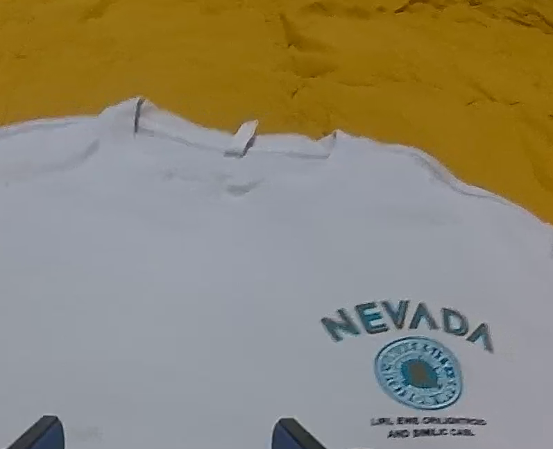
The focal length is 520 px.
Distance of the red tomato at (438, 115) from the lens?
Not in the image
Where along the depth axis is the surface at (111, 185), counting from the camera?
310 millimetres
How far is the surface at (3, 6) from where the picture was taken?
621 millimetres
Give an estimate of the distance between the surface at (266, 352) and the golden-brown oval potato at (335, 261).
Not visible
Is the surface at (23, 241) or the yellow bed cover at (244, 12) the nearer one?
The surface at (23, 241)
